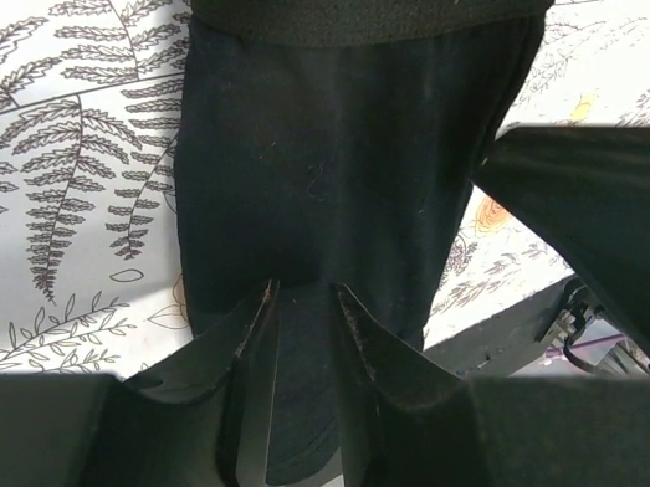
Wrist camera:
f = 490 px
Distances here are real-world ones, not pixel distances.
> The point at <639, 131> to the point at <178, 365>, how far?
9.8 centimetres
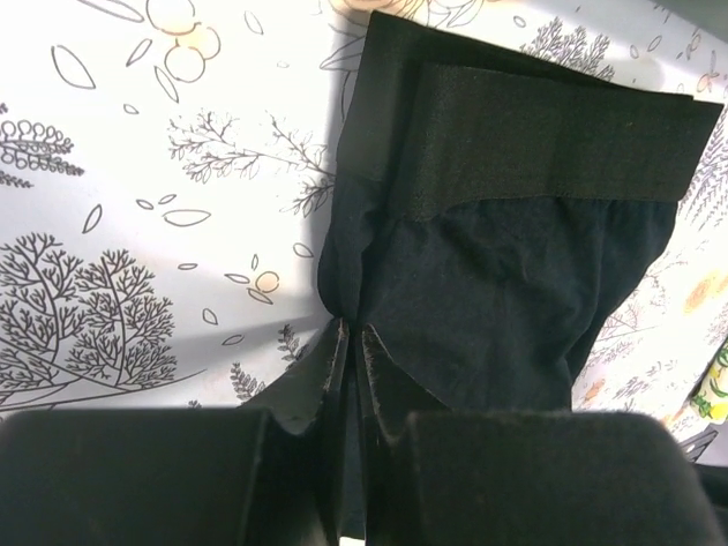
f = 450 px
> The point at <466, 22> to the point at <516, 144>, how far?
3.9 centimetres
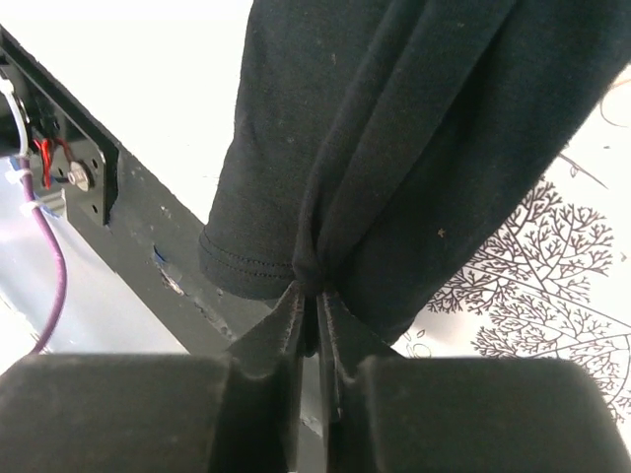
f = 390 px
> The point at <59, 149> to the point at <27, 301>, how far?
39.5 centimetres
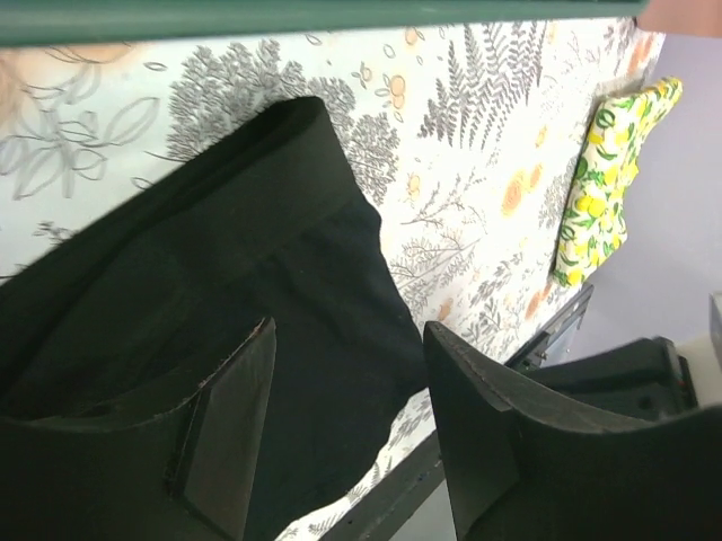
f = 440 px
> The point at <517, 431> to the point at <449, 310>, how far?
30.4 centimetres
